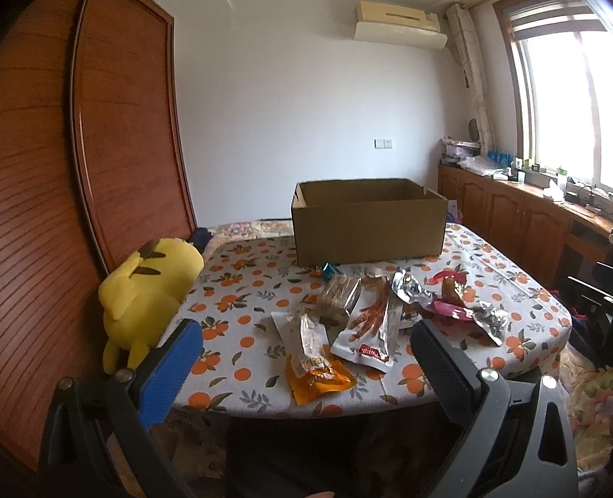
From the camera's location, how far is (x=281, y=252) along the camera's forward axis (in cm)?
55.0

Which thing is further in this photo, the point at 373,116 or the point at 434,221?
the point at 373,116

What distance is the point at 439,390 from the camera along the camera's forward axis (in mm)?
74

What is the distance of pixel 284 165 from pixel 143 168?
1.431m

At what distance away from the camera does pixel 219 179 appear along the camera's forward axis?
6.957ft

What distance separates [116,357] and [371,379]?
67.7 cm

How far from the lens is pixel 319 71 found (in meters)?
1.748

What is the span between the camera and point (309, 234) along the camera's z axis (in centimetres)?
45.1

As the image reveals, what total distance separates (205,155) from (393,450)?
7.691 ft

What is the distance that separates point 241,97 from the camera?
5.960ft

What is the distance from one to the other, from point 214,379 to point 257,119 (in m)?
2.116

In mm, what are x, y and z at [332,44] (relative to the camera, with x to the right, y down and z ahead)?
(222, -1789, 1632)

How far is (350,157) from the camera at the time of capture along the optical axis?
6.847 feet

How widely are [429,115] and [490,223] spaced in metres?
1.183

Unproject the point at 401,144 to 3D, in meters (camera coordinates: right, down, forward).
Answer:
(0.874, -0.964, 2.038)

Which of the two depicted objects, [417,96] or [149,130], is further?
[417,96]

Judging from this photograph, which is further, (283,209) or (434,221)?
(283,209)

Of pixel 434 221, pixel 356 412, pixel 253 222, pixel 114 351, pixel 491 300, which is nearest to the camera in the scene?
pixel 356 412

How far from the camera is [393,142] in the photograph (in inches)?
80.03

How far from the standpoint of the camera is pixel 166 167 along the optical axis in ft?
3.301

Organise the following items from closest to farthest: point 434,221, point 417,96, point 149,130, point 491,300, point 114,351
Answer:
1. point 491,300
2. point 434,221
3. point 114,351
4. point 149,130
5. point 417,96

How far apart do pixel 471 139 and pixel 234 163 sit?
7.667 ft

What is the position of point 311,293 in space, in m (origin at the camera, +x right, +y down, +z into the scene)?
(0.008, 0.073, 0.404)
